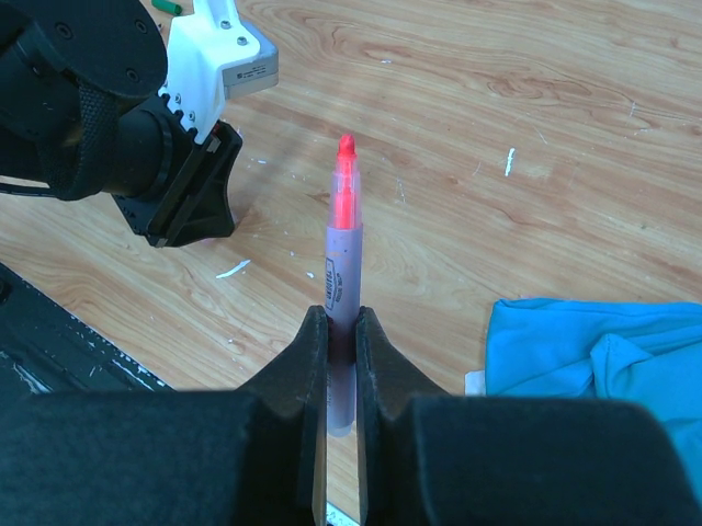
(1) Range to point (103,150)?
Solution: 206 millimeters
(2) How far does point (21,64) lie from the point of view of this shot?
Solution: 160 millimeters
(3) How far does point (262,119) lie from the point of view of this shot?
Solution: 417 millimeters
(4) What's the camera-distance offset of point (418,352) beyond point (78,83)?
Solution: 152 millimeters
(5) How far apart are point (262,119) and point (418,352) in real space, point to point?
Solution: 266 millimeters
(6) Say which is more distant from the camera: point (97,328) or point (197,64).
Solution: point (97,328)
